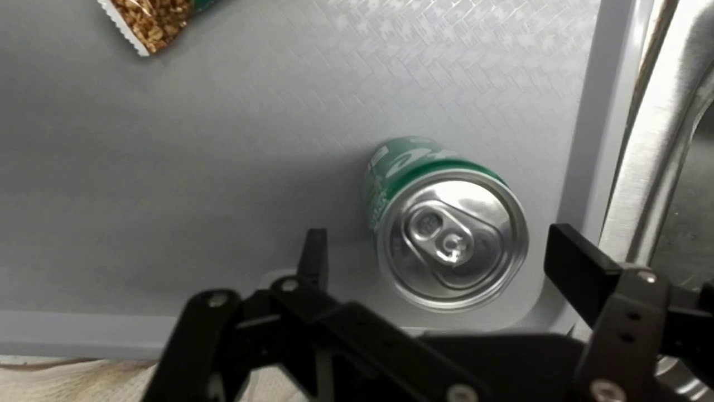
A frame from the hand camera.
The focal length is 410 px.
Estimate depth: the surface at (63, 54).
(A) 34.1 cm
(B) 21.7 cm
B
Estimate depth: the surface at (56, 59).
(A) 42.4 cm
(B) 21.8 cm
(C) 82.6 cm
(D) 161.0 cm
B
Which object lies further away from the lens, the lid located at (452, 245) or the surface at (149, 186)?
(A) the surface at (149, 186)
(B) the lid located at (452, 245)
A
